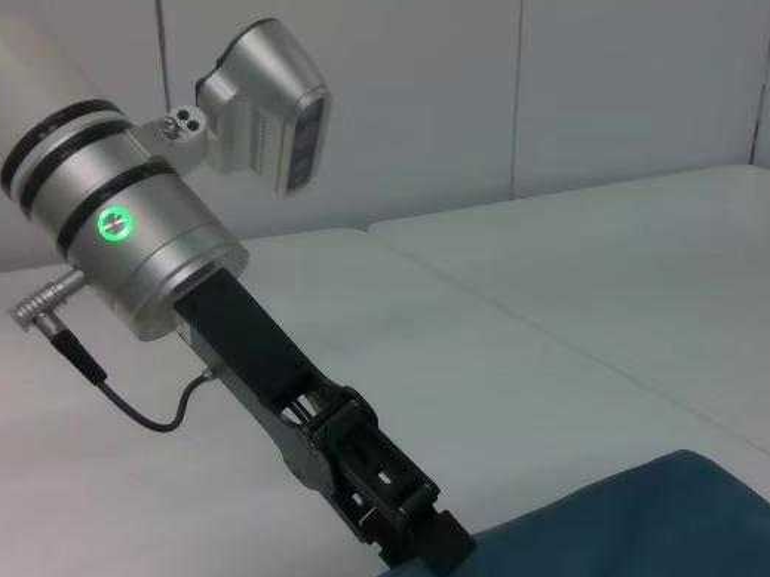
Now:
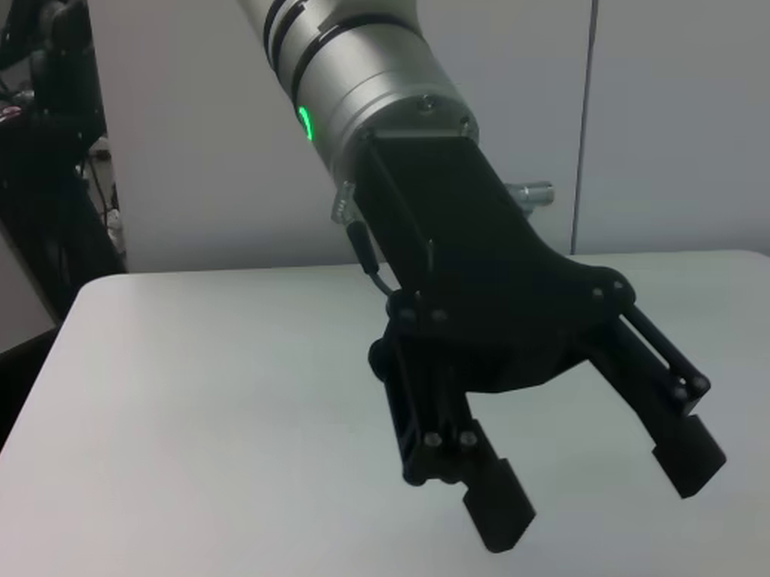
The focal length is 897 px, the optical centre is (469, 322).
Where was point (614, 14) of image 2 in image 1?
[180, 19]
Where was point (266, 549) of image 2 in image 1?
out of view
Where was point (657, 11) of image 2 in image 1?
[220, 16]
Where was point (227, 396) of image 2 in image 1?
out of view
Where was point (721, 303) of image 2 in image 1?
[321, 269]
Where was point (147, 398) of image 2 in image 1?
out of view
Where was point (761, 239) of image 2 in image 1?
[355, 217]
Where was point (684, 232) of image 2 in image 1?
[285, 217]
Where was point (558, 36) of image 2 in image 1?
[128, 40]
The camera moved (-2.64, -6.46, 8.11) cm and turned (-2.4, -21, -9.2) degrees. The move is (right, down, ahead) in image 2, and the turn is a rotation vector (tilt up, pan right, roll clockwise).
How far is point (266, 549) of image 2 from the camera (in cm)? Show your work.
In image 1: out of view, so can't triangulate
Depth ≈ 44.9 cm
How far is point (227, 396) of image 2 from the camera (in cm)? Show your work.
In image 1: out of view, so can't triangulate
Depth ≈ 57.9 cm
